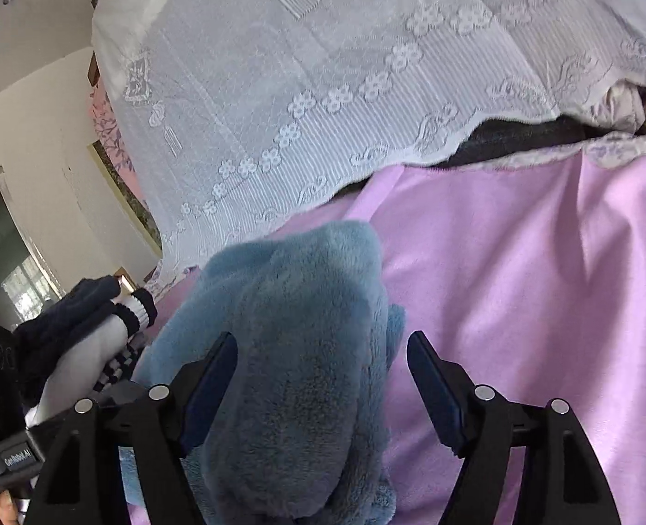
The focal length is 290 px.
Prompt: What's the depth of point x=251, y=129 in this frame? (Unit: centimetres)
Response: Point x=251, y=129 sits about 46.1 centimetres away.

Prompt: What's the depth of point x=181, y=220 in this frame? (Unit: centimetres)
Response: Point x=181, y=220 sits about 69.6 centimetres away.

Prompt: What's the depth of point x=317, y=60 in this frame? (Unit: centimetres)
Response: Point x=317, y=60 sits about 34.5 centimetres away.

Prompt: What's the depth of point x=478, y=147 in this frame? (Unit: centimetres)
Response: Point x=478, y=147 sits about 32.3 centimetres away.

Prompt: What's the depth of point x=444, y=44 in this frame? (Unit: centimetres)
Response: Point x=444, y=44 sits about 25.8 centimetres away.

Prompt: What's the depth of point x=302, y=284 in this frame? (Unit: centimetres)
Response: Point x=302, y=284 sits about 15.2 centimetres away.

